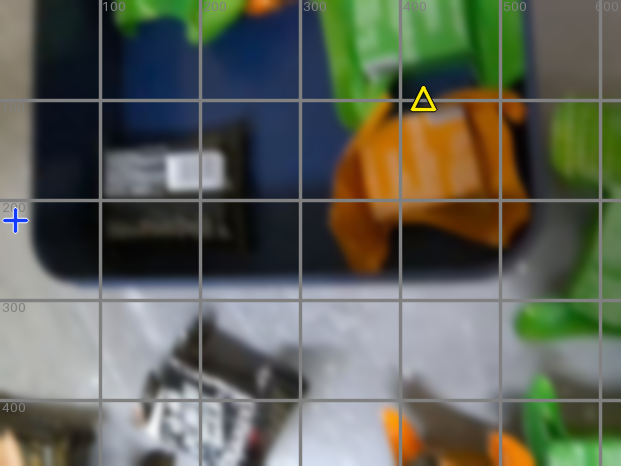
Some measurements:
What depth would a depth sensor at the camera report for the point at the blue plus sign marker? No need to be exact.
The camera is 26 centimeters from the point at the blue plus sign marker.
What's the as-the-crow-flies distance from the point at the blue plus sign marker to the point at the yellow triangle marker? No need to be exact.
Best guess: 22 centimeters.
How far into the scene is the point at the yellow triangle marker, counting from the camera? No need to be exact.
Close to 20 centimeters.
